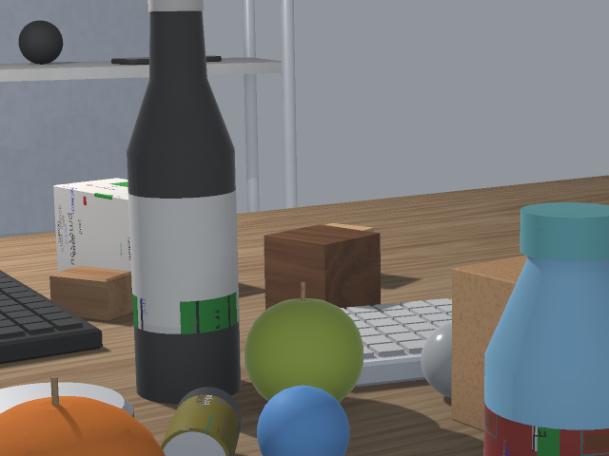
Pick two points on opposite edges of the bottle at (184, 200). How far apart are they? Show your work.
True span ≈ 5.8 cm
Opposite edges: (129, 203), (235, 199)
Apparent span = √((235 − 129)² + (203 − 199)²) = 106 px
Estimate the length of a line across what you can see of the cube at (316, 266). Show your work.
True span ≈ 8.1 cm
Opposite edges: (265, 267), (380, 265)
Apparent span = √((380 − 265)² + (267 − 265)²) = 115 px
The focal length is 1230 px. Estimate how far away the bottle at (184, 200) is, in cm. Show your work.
Distance from the camera = focal length × true span / apparent span = 1230 × 5.8 / 106 = 67.3 cm
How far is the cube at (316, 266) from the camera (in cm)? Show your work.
Distance from the camera = focal length × true span / apparent span = 1230 × 8.1 / 115 = 86.6 cm
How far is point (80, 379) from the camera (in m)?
0.73
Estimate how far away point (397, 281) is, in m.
0.98
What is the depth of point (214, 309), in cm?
67.7
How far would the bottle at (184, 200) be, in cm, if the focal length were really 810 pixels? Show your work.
Distance from the camera = focal length × true span / apparent span = 810 × 5.8 / 106 = 44.3 cm
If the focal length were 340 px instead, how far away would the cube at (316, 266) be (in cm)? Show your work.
Distance from the camera = focal length × true span / apparent span = 340 × 8.1 / 115 = 23.9 cm
